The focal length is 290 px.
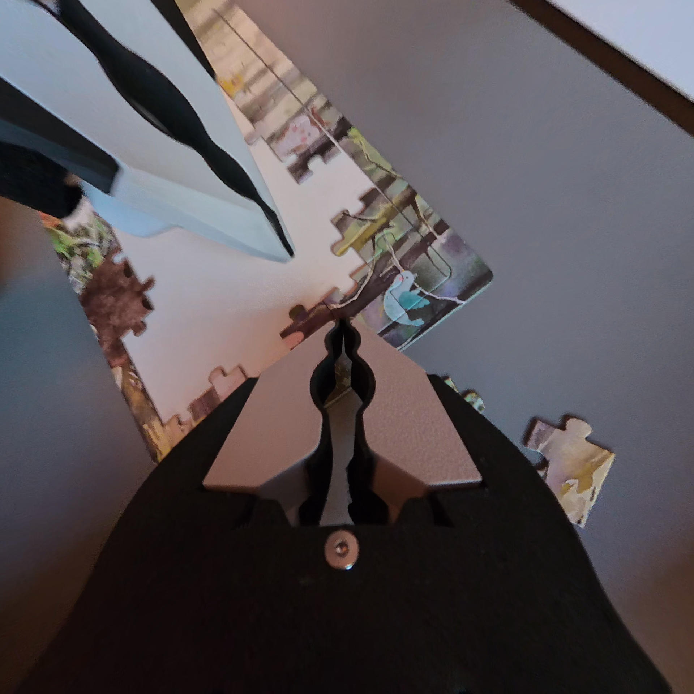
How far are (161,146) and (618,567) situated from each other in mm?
226

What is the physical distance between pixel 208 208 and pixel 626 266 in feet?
0.577

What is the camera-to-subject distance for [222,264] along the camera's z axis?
0.597ft

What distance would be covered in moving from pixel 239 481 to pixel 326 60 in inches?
9.53

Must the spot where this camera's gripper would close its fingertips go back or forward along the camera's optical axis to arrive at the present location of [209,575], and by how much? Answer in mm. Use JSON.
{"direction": "back", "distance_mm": 106}

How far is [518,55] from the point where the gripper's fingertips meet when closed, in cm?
16.9

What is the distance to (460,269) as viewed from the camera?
0.148 meters

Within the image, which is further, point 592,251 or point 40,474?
point 40,474

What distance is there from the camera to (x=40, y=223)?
228 mm

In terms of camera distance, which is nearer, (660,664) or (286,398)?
(286,398)

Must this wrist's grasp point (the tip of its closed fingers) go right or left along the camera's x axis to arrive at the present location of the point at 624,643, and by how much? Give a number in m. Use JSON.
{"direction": "right", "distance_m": 0.043}

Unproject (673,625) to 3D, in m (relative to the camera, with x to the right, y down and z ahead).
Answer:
(0.125, 0.107, 0.112)

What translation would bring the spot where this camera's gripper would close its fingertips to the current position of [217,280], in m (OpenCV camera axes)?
(-0.079, -0.028, 0.028)

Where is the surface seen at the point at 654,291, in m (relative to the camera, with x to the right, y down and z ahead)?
(0.134, -0.024, 0.127)

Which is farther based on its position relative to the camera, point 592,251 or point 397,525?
point 592,251

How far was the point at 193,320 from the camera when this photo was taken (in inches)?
7.16

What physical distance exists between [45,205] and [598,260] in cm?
22.2

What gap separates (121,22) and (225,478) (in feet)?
0.438

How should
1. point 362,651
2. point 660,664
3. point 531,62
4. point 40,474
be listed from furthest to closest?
point 40,474 → point 531,62 → point 660,664 → point 362,651

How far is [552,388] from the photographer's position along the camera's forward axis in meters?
0.132

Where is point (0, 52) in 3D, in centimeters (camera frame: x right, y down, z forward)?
(-7.9, -6.7, 6.7)

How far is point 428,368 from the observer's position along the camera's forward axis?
146 mm

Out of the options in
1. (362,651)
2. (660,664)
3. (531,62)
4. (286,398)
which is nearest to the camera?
(362,651)

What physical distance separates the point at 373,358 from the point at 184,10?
313 millimetres

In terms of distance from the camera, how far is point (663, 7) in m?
0.138

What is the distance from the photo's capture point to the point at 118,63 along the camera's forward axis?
0.294ft

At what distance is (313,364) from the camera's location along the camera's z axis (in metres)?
0.101
